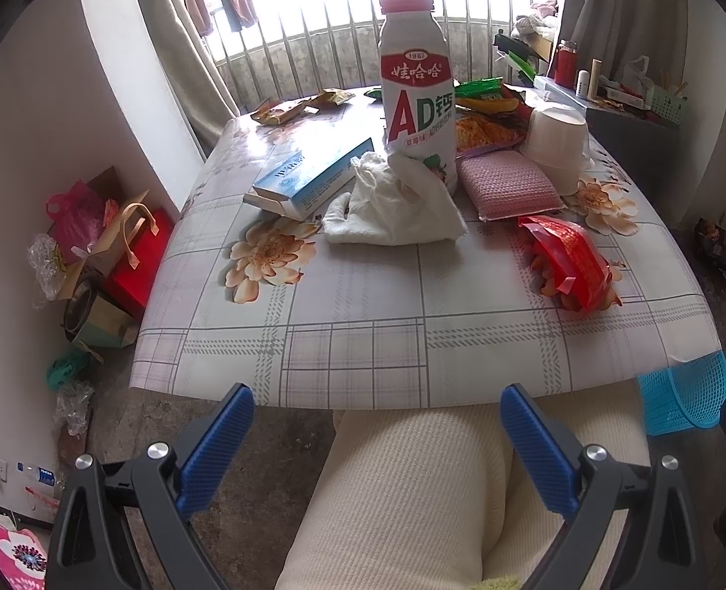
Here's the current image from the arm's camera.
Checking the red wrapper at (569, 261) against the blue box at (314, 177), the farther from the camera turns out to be the blue box.
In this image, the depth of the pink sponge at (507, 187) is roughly nine inches.
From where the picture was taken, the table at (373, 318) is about eight inches away.
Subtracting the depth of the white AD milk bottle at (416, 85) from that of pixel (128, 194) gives twenty-five inches.
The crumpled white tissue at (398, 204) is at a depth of nine inches.
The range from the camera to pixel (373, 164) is ten inches.
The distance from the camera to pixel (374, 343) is eight inches.
